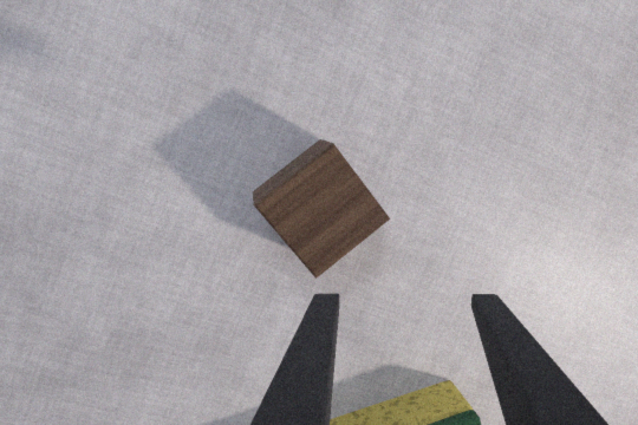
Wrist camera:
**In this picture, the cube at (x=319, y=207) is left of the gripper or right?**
left

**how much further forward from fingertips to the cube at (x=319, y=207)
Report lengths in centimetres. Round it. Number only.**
7

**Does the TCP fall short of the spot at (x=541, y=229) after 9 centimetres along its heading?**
Yes.

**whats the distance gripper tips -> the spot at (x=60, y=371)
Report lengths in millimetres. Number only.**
173

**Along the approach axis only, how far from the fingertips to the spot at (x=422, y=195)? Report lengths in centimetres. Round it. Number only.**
12

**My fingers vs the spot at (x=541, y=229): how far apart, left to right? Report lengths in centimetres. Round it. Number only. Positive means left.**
-8

